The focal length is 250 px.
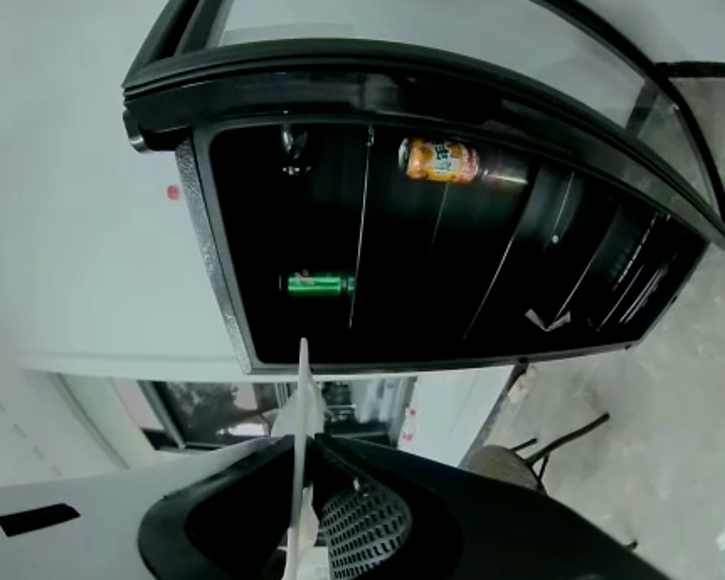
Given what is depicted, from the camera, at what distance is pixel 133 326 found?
59.4 cm

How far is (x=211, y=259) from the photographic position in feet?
0.772

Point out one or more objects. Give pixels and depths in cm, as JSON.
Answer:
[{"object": "green can", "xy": [322, 286], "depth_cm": 44.2}]

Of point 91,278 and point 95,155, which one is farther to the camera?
point 91,278

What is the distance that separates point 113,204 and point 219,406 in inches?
46.24

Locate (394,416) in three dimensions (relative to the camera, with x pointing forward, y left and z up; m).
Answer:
(1.480, -0.219, -0.769)

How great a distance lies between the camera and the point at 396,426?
1.458 meters

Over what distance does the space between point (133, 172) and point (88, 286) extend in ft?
1.358

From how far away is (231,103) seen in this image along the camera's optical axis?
0.130 meters

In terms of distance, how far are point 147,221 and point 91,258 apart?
0.246m

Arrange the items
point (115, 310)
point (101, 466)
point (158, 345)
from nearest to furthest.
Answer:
point (115, 310), point (158, 345), point (101, 466)

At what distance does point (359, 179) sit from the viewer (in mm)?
455

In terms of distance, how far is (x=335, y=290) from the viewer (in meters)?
0.449

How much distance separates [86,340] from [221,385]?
69.4cm

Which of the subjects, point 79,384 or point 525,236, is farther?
point 79,384

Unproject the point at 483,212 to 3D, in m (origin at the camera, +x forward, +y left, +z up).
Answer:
(0.540, -0.263, 0.167)

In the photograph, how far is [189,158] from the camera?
0.572ft

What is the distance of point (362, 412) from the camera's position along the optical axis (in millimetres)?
1488
